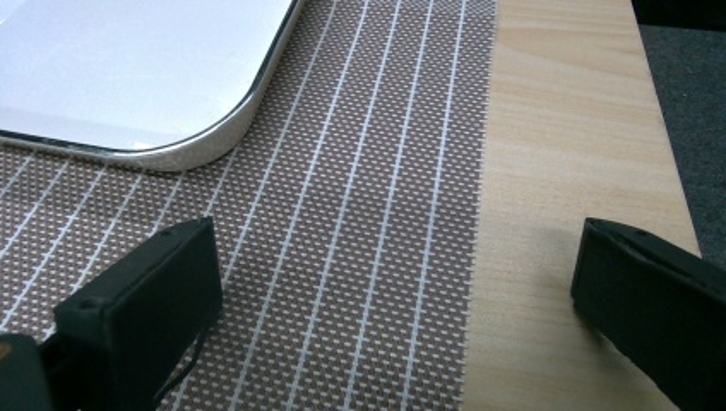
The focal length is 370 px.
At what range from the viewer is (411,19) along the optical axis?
0.145 metres

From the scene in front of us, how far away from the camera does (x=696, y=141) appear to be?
0.928 m

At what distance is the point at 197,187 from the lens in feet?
0.365

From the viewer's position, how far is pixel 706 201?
33.50 inches

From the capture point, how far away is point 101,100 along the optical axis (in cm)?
12.7

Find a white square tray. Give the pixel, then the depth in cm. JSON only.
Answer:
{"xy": [129, 69], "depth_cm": 13.3}

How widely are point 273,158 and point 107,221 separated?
0.166 feet

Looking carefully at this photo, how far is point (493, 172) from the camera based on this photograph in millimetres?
113

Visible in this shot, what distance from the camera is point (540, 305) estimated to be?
0.095m

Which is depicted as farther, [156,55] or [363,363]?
[156,55]

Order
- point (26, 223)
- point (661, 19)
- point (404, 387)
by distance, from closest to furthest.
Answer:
point (404, 387), point (26, 223), point (661, 19)

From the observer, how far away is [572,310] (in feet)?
0.308

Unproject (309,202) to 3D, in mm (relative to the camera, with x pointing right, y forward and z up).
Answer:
(-15, 108, 1)

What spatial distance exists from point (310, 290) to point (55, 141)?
0.272ft

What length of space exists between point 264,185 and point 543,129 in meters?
0.090

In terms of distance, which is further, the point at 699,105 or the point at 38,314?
the point at 699,105

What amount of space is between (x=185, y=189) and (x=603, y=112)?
0.448 ft

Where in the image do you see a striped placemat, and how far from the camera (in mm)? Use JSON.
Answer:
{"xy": [360, 223], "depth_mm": 105}

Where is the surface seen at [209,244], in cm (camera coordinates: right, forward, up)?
(-3.1, 7.7, -0.8)
